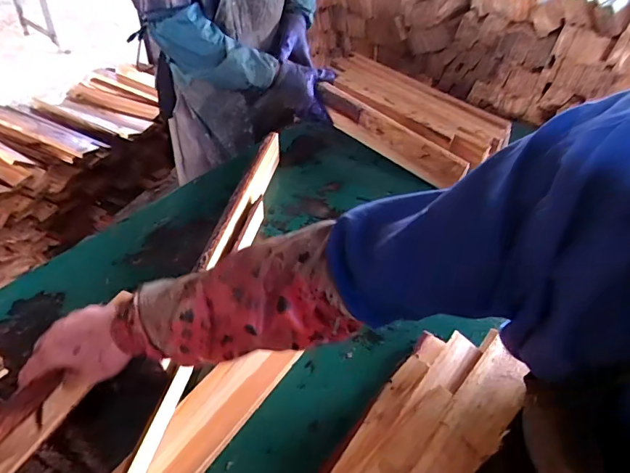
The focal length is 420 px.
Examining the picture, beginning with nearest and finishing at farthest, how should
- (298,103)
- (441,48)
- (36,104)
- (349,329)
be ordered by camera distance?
(349,329), (298,103), (441,48), (36,104)

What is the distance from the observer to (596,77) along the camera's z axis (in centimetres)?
103.0

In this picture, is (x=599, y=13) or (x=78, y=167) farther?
(x=78, y=167)

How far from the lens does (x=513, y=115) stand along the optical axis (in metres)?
1.220

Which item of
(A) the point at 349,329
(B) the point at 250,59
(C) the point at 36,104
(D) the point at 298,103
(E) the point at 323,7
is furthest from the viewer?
(C) the point at 36,104

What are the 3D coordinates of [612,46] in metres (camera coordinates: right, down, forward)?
(0.689, -0.441, 0.968)

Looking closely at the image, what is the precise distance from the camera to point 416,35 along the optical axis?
4.337 feet

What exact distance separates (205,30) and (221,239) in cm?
47.9

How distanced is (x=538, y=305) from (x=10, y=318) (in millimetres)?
693

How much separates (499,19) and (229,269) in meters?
1.109

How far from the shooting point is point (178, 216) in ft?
2.642

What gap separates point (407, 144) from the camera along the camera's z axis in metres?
0.893

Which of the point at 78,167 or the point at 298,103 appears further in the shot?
the point at 78,167

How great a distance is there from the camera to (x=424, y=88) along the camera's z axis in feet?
3.570

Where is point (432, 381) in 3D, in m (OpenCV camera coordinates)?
(0.145, 0.181, 0.519)

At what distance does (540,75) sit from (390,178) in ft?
1.860

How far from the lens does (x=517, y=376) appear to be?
529 millimetres

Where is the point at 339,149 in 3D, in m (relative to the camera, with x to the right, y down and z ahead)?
(0.058, -0.208, 1.002)

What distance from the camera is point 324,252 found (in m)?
0.389

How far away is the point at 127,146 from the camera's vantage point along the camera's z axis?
1.680 m

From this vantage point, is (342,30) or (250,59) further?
(342,30)

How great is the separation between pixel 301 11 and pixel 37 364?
97.0cm

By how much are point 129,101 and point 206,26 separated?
1199 millimetres
